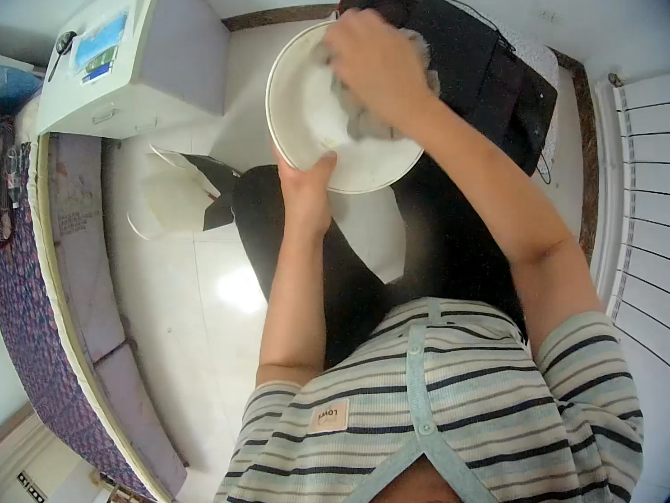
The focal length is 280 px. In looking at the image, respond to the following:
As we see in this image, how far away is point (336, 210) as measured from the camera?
32.07 inches

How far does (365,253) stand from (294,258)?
1.798 feet

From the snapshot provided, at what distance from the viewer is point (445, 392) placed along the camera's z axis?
0.601 feet

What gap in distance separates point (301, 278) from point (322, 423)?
6.75 inches

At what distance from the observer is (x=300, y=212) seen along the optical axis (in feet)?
0.948

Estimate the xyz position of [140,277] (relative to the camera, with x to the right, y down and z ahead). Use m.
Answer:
(-0.758, 0.104, 0.882)

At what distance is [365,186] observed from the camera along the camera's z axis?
318 millimetres

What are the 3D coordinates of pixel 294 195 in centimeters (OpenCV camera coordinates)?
(-4.2, -5.8, 28.2)

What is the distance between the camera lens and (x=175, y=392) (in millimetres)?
1024

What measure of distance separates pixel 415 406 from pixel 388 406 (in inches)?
0.87

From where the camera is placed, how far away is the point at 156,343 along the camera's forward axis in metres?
0.963

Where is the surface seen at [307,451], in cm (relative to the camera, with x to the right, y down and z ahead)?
(-2.1, 16.7, 18.6)

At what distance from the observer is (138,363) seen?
0.952 metres

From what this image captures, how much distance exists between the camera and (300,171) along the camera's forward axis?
276mm

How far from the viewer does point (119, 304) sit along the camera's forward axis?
0.865 metres

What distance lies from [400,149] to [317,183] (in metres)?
0.118
